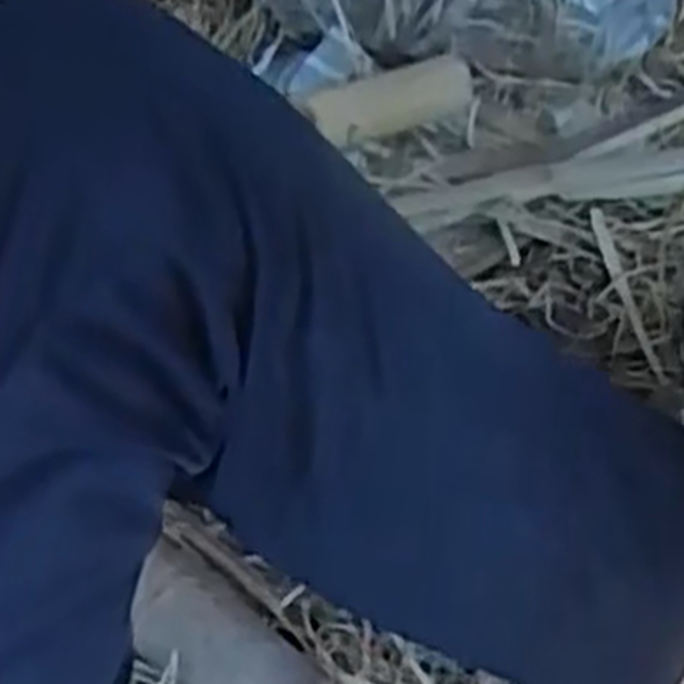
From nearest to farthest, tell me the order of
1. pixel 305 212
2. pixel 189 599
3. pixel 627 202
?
pixel 305 212, pixel 189 599, pixel 627 202

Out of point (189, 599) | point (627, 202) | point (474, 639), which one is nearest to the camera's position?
point (474, 639)

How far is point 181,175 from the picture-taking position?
36.4cm

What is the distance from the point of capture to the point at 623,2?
35.50 inches

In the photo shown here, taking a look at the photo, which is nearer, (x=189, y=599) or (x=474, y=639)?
(x=474, y=639)

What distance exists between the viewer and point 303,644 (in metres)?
0.646

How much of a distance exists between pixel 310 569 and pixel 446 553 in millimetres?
49

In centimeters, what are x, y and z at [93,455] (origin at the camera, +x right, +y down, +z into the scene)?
(-6.7, 3.1, 34.8)

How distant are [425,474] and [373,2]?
1.834 feet

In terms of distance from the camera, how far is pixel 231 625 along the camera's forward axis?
2.058 feet

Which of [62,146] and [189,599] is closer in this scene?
[62,146]

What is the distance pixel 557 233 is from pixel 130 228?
52.5 cm

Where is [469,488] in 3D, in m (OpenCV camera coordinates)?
(0.044, 0.050, 0.431)

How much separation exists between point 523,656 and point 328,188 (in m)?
0.184

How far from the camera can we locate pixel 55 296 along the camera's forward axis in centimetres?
34.7

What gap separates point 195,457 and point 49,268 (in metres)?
0.076

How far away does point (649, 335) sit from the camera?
0.809 metres

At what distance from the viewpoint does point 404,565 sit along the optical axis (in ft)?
1.442

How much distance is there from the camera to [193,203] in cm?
36.6

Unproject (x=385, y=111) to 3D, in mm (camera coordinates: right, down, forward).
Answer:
(33, -173, 952)

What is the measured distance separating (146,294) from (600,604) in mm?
199

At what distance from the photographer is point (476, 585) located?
440 millimetres
